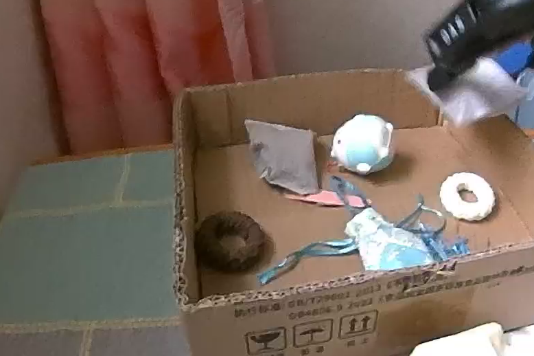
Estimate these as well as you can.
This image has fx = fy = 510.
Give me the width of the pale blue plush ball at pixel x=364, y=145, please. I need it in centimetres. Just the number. 5.0
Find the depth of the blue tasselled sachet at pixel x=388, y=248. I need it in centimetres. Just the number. 31.4
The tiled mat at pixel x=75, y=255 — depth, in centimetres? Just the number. 37.8
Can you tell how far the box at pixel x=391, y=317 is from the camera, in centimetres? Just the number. 26.4
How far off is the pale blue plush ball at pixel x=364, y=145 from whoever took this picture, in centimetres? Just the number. 38.4
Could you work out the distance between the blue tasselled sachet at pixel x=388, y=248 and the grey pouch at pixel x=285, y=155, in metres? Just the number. 0.129
